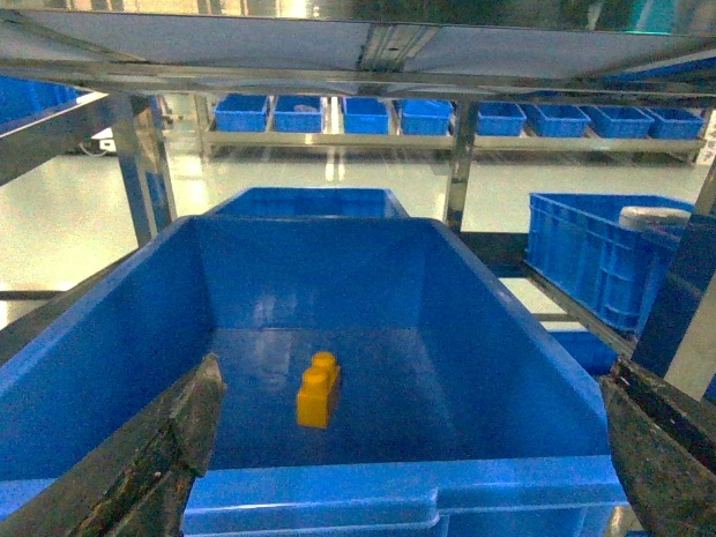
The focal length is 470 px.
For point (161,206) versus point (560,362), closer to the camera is point (560,362).
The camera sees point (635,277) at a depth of 69.0 centimeters.
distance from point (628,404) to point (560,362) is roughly 22.6 centimeters
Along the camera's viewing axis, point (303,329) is 68.4 centimeters out.
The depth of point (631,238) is 68.6 centimeters.
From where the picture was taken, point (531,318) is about 35.9 centimeters away.
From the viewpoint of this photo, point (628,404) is 9.0 centimeters away.
